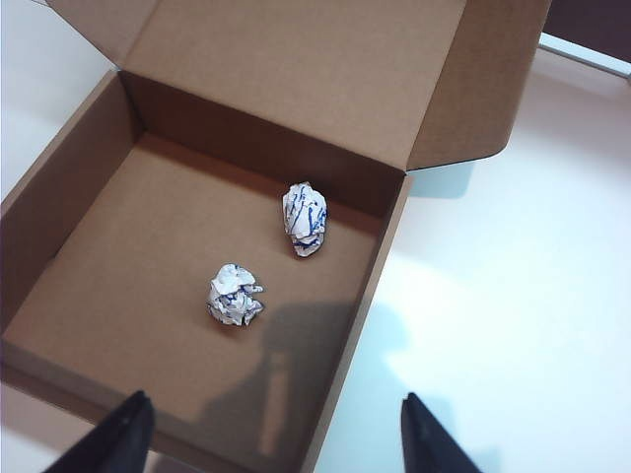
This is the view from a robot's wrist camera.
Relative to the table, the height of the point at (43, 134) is 0.0 centimetres.
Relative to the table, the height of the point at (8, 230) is 5.0 centimetres.
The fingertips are 18.4 centimetres off the table.
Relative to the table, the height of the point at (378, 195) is 2.7 centimetres.
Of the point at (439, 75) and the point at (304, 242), the point at (304, 242) is lower.
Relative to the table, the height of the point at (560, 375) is 0.0 centimetres.
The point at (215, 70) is 6.4 centimetres above the table.
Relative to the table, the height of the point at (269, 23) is 7.3 centimetres.
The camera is 28.7 centimetres above the table.
